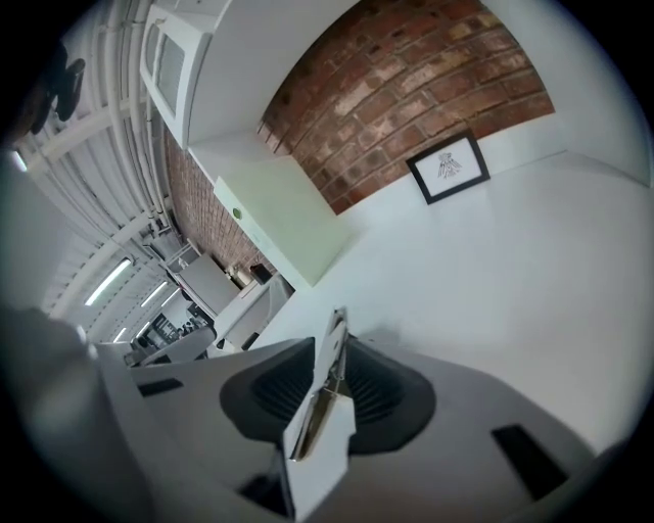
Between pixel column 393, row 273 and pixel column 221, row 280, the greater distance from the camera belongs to pixel column 221, row 280.
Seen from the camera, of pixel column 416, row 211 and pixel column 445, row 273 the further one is pixel column 416, row 211.
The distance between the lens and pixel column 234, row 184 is 27.2 cm.
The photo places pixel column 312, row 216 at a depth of 40.1 cm.
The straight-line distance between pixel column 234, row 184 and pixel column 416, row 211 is 40.9 cm.
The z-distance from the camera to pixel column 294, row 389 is 7.9 cm.
